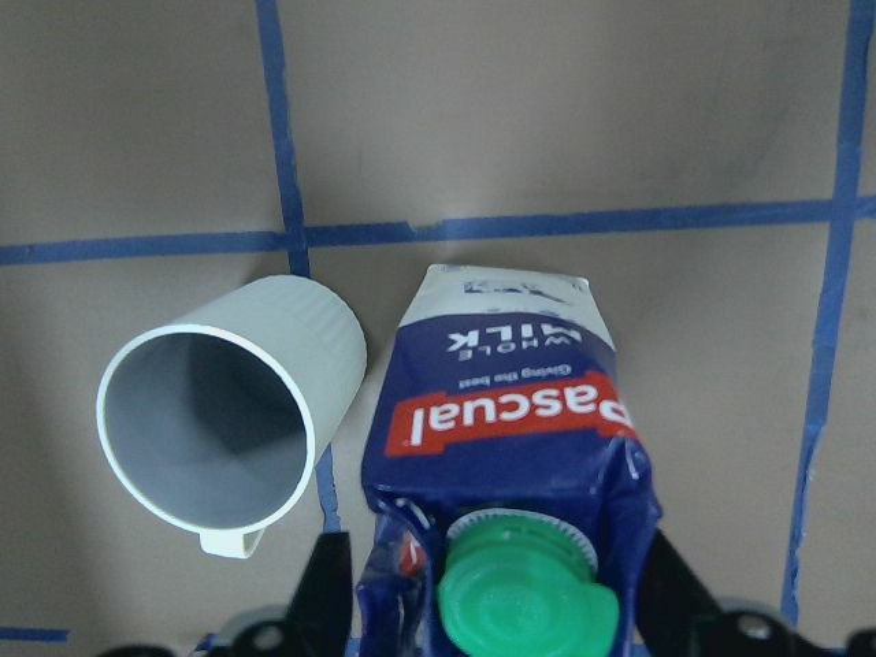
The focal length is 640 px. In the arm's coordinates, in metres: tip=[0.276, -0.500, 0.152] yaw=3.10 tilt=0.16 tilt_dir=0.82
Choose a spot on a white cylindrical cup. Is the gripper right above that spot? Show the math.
White cylindrical cup: at (223, 403)
Spot straight below the gripper: (487, 557)
Error right in the image ≈ -0.129 m
Error up in the image ≈ -0.008 m (as if seen from straight overhead; perspective puts the point's pixel above the landing spot)
Image right, in the arm's axes = (cos(yaw), sin(yaw)) = (cos(3.10), sin(3.10)) = (-0.999, 0.042)
Image up, in the arm's axes = (-sin(yaw), cos(yaw)) = (-0.042, -0.999)
Move = error right × image right + error up × image up = -0.129 × (-0.999, 0.042) + (-0.008) × (-0.042, -0.999) = (0.129, 0.003) m
New position = tip + move = (0.276, -0.500) + (0.129, 0.003) = (0.405, -0.497) m
Length of the move = √(0.129² + 0.003²) = 0.129 m
Lined up (within 0.02 m)? 0.129 ≥ 0.02, so no
